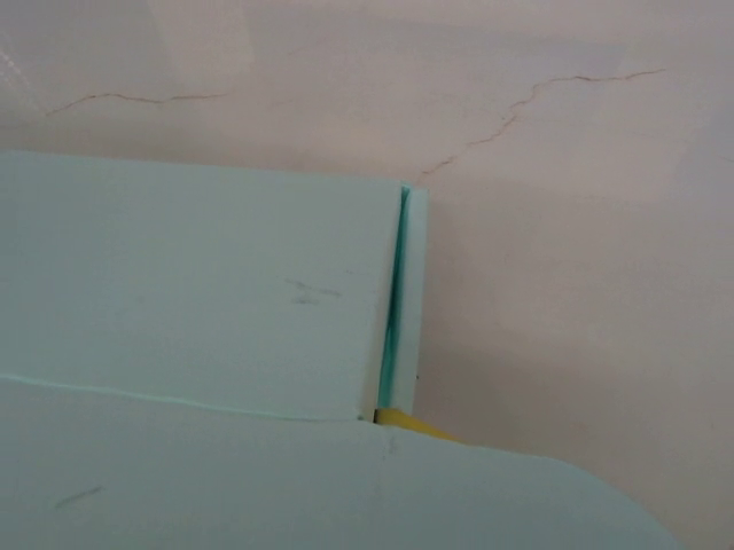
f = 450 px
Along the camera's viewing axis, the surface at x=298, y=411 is 3 in out.
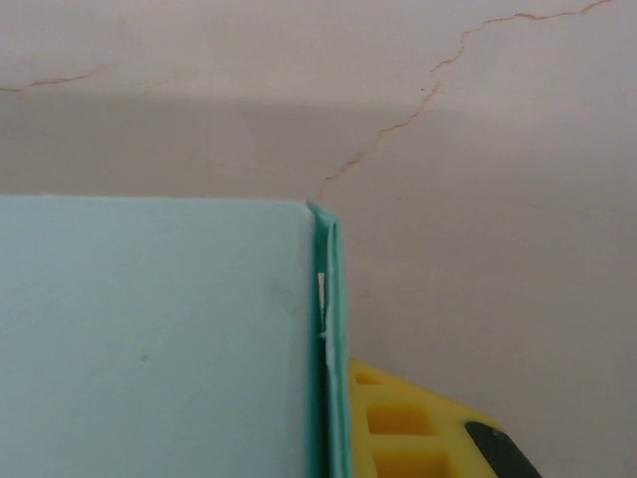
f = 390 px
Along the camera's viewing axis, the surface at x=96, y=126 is 6 in out.
